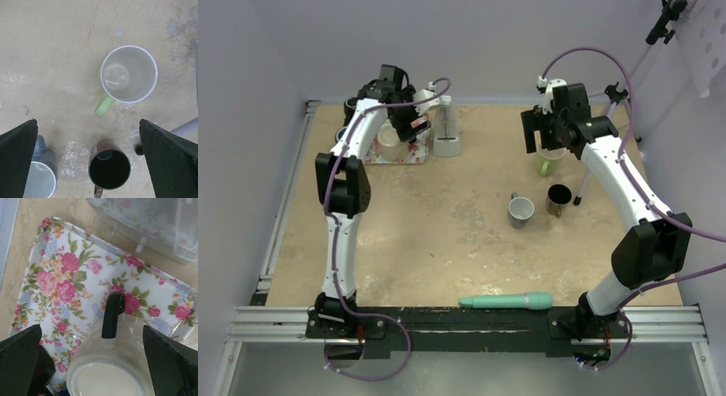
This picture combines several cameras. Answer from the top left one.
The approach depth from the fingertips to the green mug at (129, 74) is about 191mm.
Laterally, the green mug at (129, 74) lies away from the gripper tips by 78mm right.
